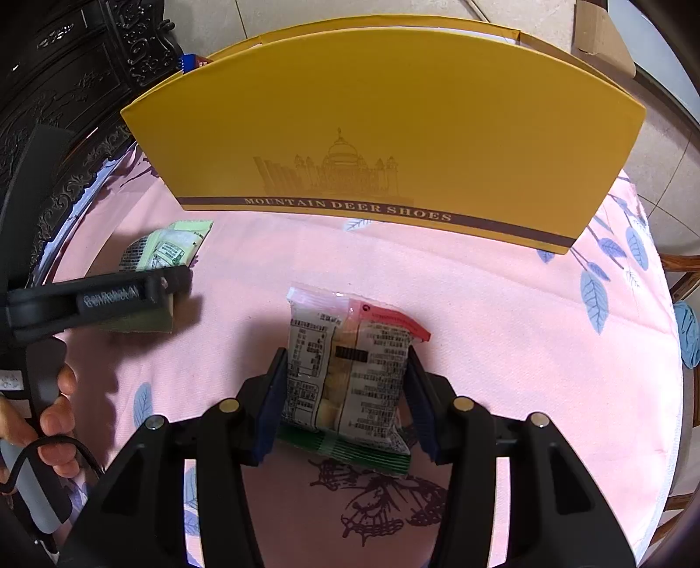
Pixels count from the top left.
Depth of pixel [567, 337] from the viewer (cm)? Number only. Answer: 11.3
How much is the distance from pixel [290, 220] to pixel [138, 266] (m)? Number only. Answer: 0.118
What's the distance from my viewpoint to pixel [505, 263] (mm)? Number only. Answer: 142
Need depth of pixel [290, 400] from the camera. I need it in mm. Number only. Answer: 105
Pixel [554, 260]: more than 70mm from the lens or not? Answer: yes
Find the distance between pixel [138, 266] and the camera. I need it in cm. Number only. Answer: 15.0
